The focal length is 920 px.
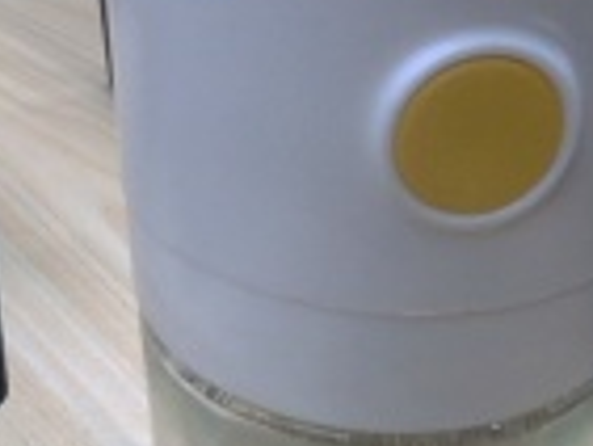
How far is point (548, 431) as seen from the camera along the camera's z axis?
0.345 ft

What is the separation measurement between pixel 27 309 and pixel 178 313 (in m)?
0.168

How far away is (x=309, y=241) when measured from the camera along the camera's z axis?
0.086 meters

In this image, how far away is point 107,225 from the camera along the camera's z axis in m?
0.291

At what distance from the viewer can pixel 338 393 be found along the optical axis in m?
0.095

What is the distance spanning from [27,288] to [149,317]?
166mm

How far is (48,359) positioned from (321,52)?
181mm

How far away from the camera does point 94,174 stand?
1.045ft

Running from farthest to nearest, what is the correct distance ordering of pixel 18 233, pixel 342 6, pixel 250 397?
pixel 18 233 > pixel 250 397 > pixel 342 6

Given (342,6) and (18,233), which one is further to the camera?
(18,233)

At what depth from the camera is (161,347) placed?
0.353ft

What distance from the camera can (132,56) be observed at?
0.090 m

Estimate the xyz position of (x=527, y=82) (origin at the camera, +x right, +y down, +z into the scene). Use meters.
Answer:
(0.020, -0.012, 0.077)

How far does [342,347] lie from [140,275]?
2.8 cm

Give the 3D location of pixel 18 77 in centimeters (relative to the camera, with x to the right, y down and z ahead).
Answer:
(-11.7, -6.2, 38.6)

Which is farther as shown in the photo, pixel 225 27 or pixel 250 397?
pixel 250 397

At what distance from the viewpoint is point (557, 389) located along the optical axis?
101 millimetres
